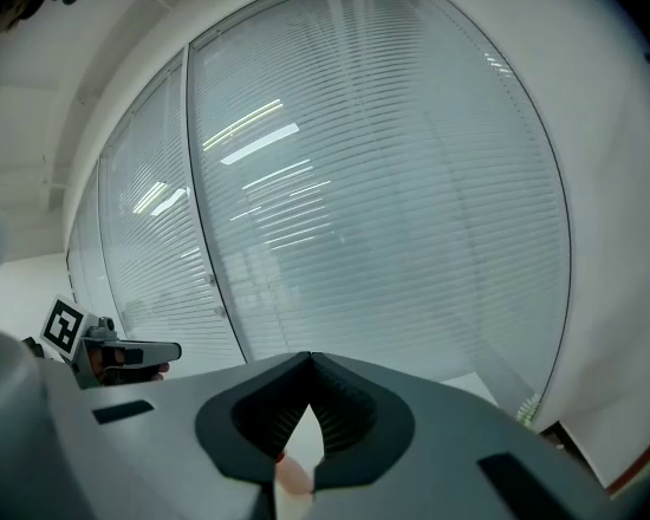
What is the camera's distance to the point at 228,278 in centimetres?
49.7

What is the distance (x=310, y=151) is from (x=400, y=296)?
1.359 feet

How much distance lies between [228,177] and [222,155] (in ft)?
0.273

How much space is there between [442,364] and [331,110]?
73.0 centimetres

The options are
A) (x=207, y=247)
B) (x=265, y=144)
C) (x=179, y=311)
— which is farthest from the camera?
(x=179, y=311)

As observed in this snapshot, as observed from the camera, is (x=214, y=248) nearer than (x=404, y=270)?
No

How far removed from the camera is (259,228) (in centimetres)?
46.0

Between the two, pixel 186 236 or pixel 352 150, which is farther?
pixel 186 236

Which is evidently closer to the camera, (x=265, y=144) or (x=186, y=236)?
(x=265, y=144)

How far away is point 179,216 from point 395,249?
0.685 meters

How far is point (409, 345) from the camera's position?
412 mm

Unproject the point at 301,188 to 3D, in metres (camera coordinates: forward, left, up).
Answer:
(0.425, 0.056, 0.178)

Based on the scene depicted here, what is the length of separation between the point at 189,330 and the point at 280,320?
1.393 feet

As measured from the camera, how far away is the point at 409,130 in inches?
14.10

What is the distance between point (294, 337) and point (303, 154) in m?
0.492

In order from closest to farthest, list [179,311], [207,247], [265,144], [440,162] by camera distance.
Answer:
1. [440,162]
2. [265,144]
3. [207,247]
4. [179,311]

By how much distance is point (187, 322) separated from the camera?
55.8 centimetres

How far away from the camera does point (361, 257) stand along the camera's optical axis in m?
0.415

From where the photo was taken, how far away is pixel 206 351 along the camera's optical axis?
559mm

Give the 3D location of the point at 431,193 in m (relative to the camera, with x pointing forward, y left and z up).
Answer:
(0.367, -0.244, 0.153)

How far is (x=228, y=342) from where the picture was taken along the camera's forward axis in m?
0.527

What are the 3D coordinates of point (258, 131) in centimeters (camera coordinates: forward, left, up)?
(42.8, 18.3, 36.6)

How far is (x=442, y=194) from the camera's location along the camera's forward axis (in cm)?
36.2
